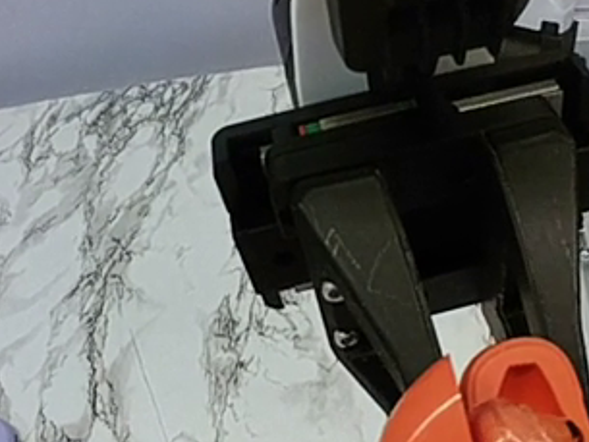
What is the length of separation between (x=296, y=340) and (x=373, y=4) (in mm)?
402

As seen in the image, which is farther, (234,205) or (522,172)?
(234,205)

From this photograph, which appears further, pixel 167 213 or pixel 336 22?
pixel 167 213

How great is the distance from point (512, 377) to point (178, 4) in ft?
2.294

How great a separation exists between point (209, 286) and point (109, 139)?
0.247 m

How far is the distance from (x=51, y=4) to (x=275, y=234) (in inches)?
27.02

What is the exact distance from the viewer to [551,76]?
160 millimetres

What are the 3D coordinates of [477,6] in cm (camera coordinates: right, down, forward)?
(3.4, -3.9, 11.2)

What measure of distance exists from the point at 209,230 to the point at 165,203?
0.200ft

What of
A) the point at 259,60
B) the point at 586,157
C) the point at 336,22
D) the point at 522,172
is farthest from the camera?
the point at 259,60

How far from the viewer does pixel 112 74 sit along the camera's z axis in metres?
0.811

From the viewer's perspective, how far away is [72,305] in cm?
55.4

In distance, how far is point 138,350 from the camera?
1.678 feet

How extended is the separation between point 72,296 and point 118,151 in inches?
7.20

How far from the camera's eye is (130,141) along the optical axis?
2.226 ft

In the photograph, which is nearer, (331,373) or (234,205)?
(234,205)

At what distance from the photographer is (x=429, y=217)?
163 mm

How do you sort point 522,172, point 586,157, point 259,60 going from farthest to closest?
1. point 259,60
2. point 586,157
3. point 522,172

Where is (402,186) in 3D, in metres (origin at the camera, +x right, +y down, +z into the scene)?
(0.025, -0.008, 0.152)

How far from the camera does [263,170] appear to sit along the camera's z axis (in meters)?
0.167

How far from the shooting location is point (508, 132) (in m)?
0.144

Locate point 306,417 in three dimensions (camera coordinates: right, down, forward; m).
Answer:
(0.008, 0.139, 0.447)

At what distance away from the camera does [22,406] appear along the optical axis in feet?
1.627
